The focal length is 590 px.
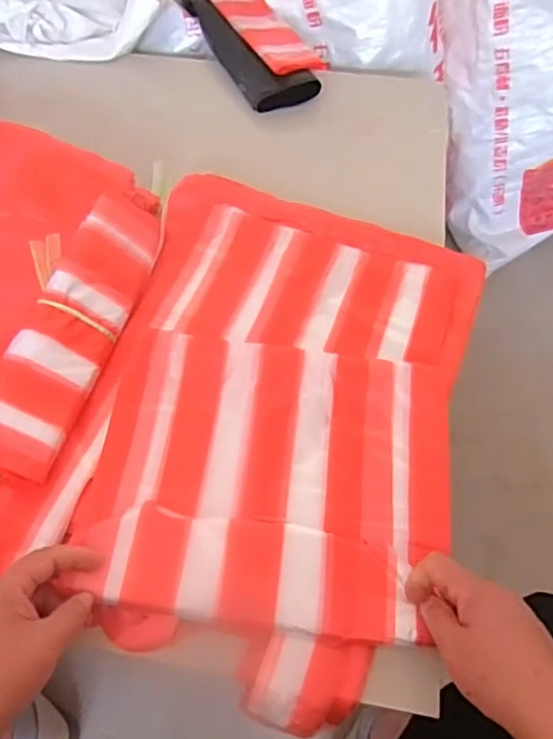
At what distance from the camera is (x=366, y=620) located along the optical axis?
0.46m

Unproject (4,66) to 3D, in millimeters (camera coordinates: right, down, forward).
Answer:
(-420, -467, 890)

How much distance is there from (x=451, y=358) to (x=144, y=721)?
628 millimetres

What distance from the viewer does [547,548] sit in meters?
0.96

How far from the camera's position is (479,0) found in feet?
2.88

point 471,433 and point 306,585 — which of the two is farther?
point 471,433

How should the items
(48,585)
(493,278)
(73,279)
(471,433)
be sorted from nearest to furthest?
(48,585) < (73,279) < (471,433) < (493,278)

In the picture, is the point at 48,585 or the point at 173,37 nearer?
the point at 48,585

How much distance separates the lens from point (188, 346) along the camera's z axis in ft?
1.88

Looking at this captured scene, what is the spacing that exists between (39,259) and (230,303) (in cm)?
20.2

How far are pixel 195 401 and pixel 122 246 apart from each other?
0.19 meters

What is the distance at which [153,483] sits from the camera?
51.1cm

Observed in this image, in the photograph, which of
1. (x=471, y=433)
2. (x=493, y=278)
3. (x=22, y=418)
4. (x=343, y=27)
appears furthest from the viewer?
(x=493, y=278)

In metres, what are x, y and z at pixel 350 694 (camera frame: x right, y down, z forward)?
(0.055, 0.243, 0.446)

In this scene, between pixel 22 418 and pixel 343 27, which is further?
pixel 343 27

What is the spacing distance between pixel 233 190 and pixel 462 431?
0.60 m

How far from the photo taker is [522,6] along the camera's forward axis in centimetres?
85.6

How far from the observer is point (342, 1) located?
83.2cm

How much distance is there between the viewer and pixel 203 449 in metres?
0.53

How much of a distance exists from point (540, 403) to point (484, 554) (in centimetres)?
28.8

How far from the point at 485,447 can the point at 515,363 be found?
17.4 cm

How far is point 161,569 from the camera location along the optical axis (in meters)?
0.46

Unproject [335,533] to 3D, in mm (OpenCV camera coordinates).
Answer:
(48, 135, 488)
